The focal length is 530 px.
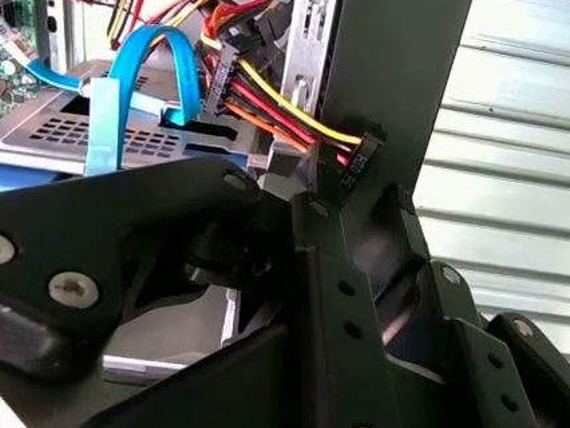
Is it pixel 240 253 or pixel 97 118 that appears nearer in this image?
pixel 240 253

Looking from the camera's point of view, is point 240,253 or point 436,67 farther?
point 436,67

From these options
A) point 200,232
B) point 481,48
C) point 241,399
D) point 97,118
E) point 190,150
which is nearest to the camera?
point 241,399

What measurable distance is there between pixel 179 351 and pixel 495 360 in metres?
0.169

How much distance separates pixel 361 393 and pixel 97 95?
11.2cm

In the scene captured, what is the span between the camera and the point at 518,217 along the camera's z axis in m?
0.381

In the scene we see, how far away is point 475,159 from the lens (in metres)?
0.360

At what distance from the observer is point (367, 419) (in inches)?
2.74

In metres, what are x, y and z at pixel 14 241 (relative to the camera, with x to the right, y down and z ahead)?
(-0.037, 0.004, 0.072)

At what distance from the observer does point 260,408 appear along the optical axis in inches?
2.82

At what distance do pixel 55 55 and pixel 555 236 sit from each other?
364 mm

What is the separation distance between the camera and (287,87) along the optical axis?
0.166 m

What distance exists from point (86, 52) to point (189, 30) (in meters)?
0.064

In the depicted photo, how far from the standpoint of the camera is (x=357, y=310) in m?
0.090

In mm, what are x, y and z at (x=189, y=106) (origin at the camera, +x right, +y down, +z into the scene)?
(-41, -46, 229)

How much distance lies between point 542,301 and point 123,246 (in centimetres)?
41.5

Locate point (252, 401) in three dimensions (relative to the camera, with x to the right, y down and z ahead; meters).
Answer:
(-0.004, 0.026, 0.072)

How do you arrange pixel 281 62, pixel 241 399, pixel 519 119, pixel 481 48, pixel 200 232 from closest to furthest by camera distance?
pixel 241 399 → pixel 200 232 → pixel 281 62 → pixel 481 48 → pixel 519 119

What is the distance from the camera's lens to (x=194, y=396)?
0.069 metres

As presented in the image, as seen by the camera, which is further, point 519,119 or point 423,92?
point 519,119

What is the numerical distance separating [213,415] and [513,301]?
406 millimetres

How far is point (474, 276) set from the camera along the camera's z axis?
0.409 meters

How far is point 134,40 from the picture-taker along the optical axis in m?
0.163
